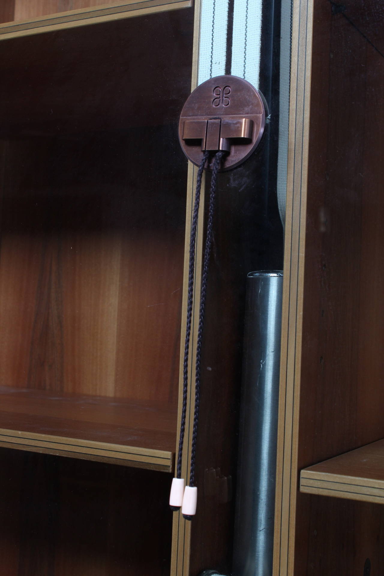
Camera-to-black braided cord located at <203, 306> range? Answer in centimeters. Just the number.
81
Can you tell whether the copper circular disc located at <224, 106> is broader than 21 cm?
No.
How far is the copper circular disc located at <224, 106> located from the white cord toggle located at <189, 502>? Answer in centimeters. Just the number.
36
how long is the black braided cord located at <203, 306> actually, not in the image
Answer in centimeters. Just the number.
30
